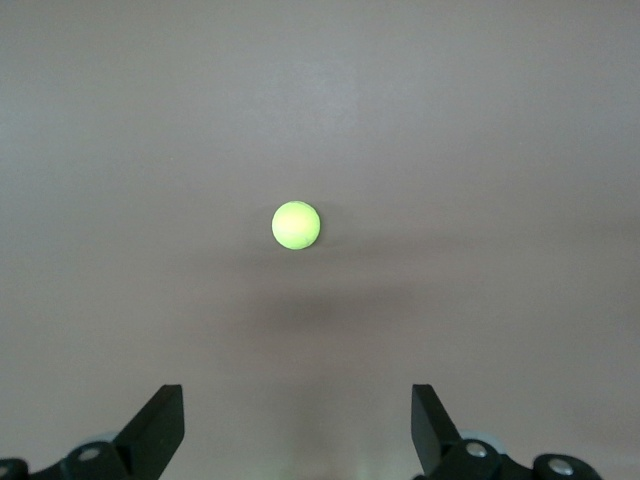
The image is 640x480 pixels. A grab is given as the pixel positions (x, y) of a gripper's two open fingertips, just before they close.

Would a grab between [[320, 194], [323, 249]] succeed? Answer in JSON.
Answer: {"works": false, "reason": "slips"}

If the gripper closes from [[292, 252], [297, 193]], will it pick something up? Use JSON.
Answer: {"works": true}

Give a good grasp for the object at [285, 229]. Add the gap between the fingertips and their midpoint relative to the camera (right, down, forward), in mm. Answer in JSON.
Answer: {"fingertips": [[270, 208], [322, 239]], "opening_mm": 85, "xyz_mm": [-36, -29, 544]}

